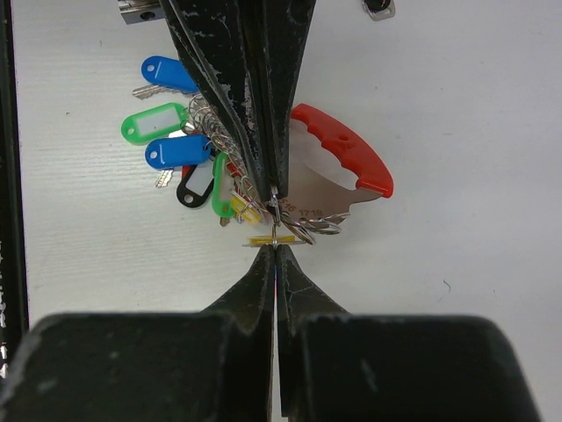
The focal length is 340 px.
Looking at this photo, is the spot at pixel (87, 269) or the spot at pixel (291, 282) farther from where the picture was taken? Answer: The spot at pixel (87, 269)
If I'm looking through this camera, how far away is the spot at pixel (176, 18)? Answer: 3.6 inches
Is the spot at pixel (191, 265) nearer than 20 inches to the camera or not? Answer yes or no. Answer: Yes
How much distance lies between the spot at pixel (409, 176) and the spot at pixel (191, 265), point to point? Answer: 7.1 inches
Range to the spot at pixel (354, 101)? Answer: 10.7 inches
Say the depth of the spot at pixel (535, 364). Answer: 10.7 inches
Report the depth value at the spot at pixel (409, 176). Answer: 10.7 inches
